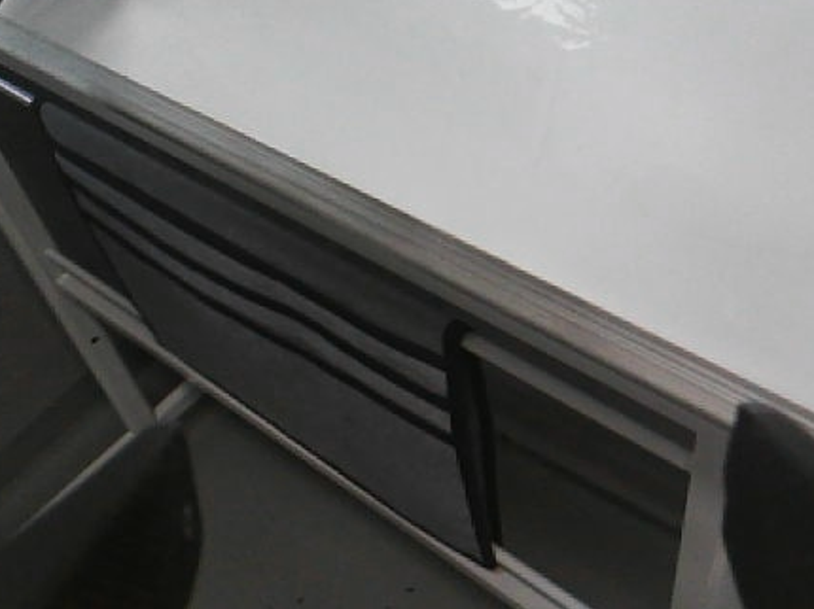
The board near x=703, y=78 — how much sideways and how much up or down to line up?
85 mm right, 7 mm up
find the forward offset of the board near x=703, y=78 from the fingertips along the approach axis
218 mm
